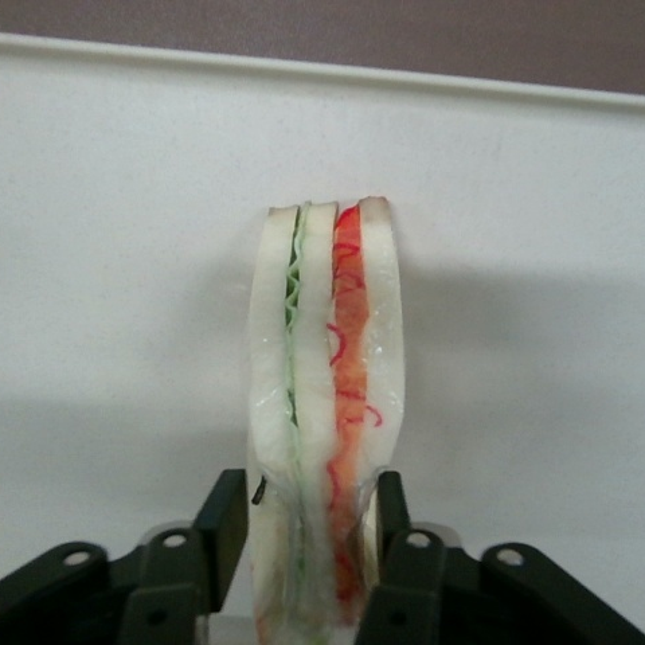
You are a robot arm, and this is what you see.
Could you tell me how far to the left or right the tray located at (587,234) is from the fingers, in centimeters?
10.6 to the right
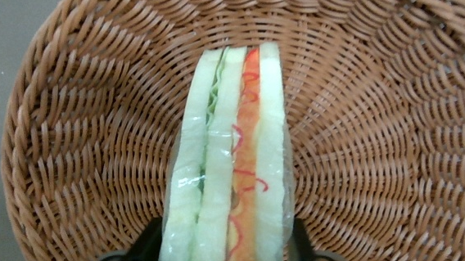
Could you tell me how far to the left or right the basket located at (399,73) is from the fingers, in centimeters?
10.5 to the right
